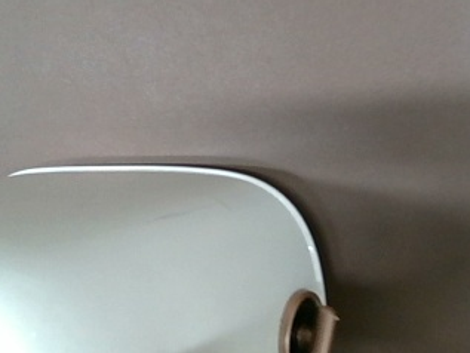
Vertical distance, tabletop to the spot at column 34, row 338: 0.15 metres
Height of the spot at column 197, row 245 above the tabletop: 0.08 metres
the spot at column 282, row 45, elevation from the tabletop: 0.00 metres
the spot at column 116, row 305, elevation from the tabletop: 0.13 metres
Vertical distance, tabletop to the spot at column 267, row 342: 0.07 metres
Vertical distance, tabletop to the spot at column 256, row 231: 0.05 metres
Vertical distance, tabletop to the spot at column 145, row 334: 0.13 metres
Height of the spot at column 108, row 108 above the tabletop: 0.00 metres
